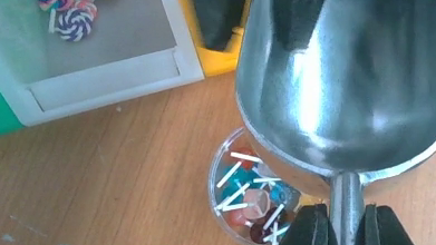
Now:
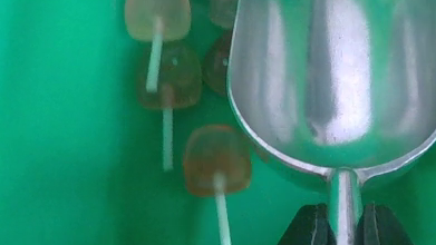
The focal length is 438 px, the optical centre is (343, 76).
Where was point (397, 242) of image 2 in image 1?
on the gripper
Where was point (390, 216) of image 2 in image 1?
on the gripper
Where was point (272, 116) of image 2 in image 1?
moved
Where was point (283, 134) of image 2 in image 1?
moved
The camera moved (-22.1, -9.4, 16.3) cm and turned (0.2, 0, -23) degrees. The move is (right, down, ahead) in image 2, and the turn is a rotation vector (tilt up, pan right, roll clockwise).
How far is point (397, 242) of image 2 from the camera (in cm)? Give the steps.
In image 1: it moves with the camera, so can't triangulate
Depth by eye ≈ 7.3 cm
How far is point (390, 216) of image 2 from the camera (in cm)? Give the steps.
In image 1: it moves with the camera, so can't triangulate
Depth by eye ≈ 8.4 cm
